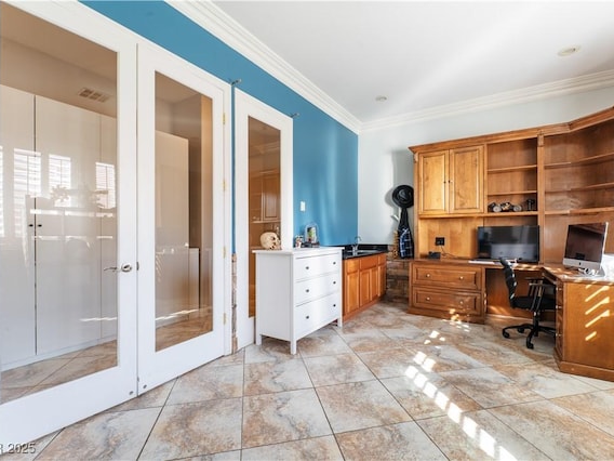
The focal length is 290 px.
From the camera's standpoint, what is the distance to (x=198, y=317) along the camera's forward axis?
8.34 feet

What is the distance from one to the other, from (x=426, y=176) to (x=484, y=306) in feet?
6.25

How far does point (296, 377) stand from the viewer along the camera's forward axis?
225 centimetres

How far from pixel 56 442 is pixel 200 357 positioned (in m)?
0.96

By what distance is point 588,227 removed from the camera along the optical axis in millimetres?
2711

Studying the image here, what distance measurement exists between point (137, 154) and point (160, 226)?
0.54 meters

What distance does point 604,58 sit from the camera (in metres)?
3.06

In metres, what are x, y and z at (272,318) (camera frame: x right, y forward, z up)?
(-0.32, 2.84, -0.86)

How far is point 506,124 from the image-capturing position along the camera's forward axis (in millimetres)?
3983

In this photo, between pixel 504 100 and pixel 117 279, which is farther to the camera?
pixel 504 100

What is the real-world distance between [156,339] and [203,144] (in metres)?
1.61

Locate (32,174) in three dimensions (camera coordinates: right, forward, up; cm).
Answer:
(-191, 212, 39)

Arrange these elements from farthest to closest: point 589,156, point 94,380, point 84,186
point 589,156, point 84,186, point 94,380

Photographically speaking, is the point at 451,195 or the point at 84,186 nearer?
the point at 84,186

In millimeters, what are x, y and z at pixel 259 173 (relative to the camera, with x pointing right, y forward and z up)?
(-489, 3099, 601)

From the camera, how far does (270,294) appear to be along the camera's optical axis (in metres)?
2.86

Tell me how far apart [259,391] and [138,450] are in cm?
75

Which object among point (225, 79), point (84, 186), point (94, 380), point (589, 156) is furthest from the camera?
point (589, 156)

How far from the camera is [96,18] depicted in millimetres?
1855

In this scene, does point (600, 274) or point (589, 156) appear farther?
point (589, 156)

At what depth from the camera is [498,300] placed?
12.4 feet

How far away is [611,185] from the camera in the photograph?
306cm

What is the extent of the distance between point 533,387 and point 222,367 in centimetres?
238
